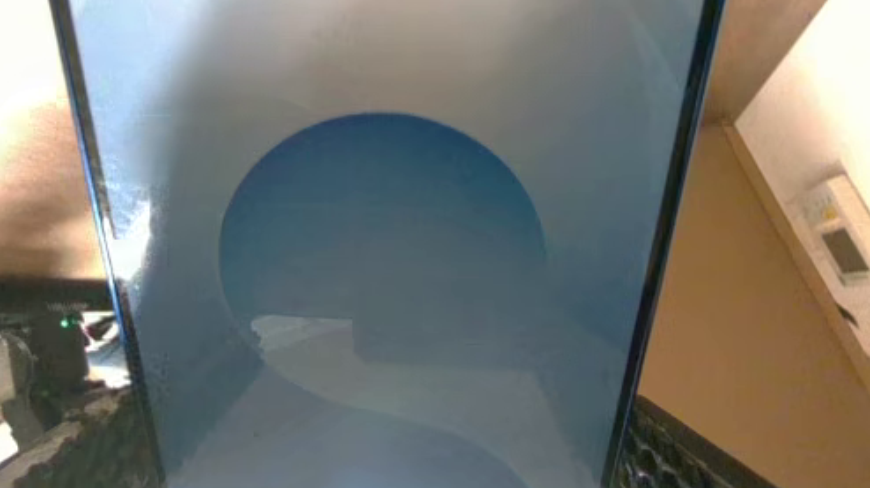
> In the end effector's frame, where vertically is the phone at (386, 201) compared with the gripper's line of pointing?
42 mm up.
